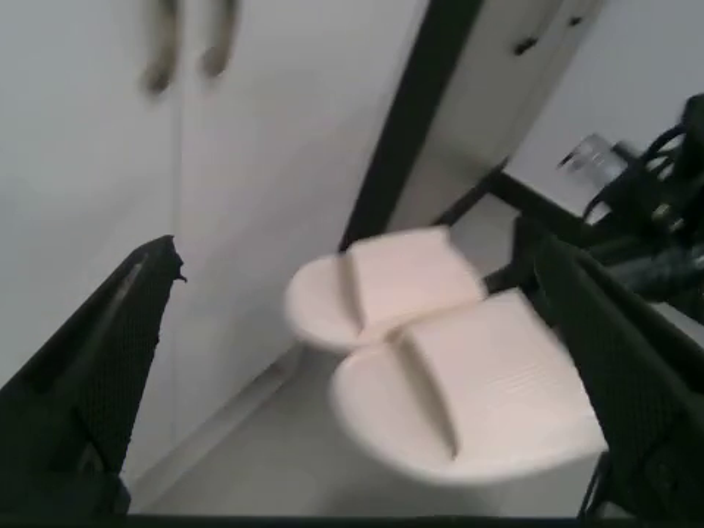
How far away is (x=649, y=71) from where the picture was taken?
112.6cm

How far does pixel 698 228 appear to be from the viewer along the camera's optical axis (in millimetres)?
295

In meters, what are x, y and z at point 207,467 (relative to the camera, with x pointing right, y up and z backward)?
(-0.223, -0.312, -0.715)

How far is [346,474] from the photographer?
0.781 meters

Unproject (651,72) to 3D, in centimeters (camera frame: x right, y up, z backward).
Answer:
(67.7, 43.4, -112.4)

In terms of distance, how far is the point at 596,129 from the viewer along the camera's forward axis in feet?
4.097

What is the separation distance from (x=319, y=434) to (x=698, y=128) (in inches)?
27.72

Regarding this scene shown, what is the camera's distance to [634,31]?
1103 mm

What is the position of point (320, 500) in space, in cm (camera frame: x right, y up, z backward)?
(-5.1, -37.2, -74.1)

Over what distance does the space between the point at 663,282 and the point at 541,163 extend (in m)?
1.163

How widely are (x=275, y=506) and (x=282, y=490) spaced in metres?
0.029

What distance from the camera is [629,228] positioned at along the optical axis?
1.007ft

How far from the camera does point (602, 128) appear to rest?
1239mm

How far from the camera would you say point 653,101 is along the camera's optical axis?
1.151m

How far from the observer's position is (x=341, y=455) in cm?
80.1
